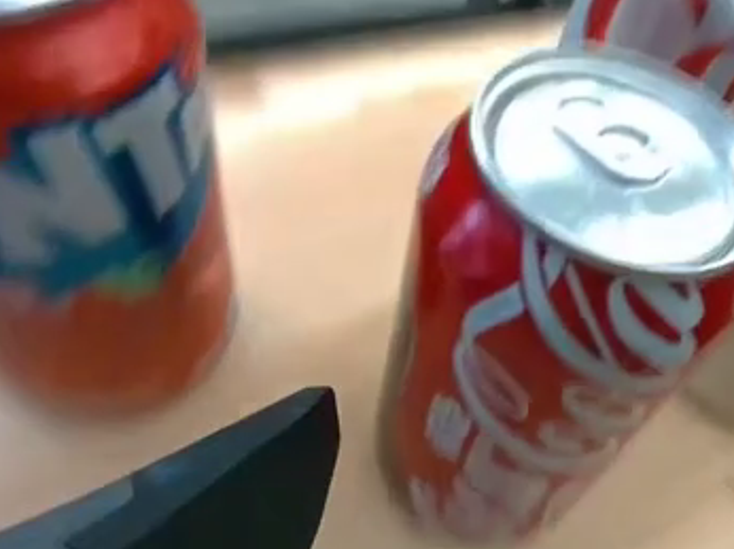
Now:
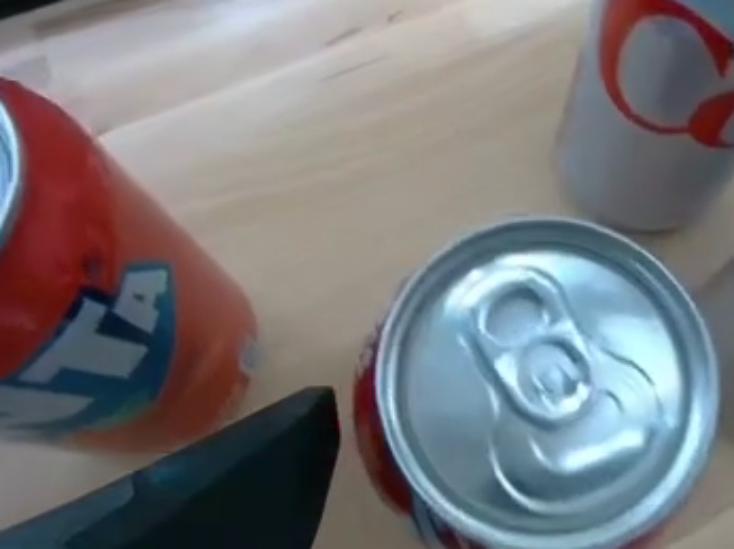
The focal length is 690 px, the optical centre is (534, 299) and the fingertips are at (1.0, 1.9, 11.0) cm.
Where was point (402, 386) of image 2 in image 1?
[491, 142]
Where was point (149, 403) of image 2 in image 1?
[156, 281]
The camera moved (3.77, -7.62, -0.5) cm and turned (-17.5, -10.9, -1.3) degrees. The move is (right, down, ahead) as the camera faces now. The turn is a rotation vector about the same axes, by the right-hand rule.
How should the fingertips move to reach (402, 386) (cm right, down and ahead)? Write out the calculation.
Match in image 1: (491, 142)
Lens distortion: small
With the camera's turn undone = (491, 142) rotated by (17.5, 10.9, 1.3) degrees = (634, -107)
Disparity in y = -107 - 386 = -493 px
Pixels from centre = -107 - 299 = -406 px
Depth = (focal length * move down - pixels from centre * move ahead) / disparity = (690 * (-7.62) - (-406) * (-0.5)) / (-493) = (-5257.8 - 203) / (-493) = -5460.8 / (-493) = 11.1 cm
Right of the camera = (x - centre x) * depth / focal length = (402 - 534) * 11.1 / 690 = -2.1 cm
Down from the camera = (y - centre y) * depth / focal length = (386 - 299) * 11.1 / 690 = 1.4 cm
Offset = (right, down, depth) - fingertips = (-2.1, 1.4, 11.1) - (1.0, 1.9, 11.0) = (-3.1, -0.5, 0.1) cm
Is that point where the fingertips would close? maybe
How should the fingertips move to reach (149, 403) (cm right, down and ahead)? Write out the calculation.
Match in image 1: (156, 281)
Lens distortion: small
With the camera's turn undone = (156, 281) rotated by (17.5, 10.9, 1.3) degrees = (300, 64)
Disparity in y = 64 - 403 = -339 px
Pixels from centre = 64 - 299 = -235 px
Depth = (focal length * move down - pixels from centre * move ahead) / disparity = (690 * (-7.62) - (-235) * (-0.5)) / (-339) = (-5257.8 - 117.5) / (-339) = -5375.3 / (-339) = 15.9 cm
Right of the camera = (x - centre x) * depth / focal length = (149 - 534) * 15.9 / 690 = -8.9 cm
Down from the camera = (y - centre y) * depth / focal length = (403 - 299) * 15.9 / 690 = 2.4 cm
Offset = (right, down, depth) - fingertips = (-8.9, 2.4, 15.9) - (1.0, 1.9, 11.0) = (-9.9, 0.5, 4.9) cm
Is that point where the fingertips would close? no
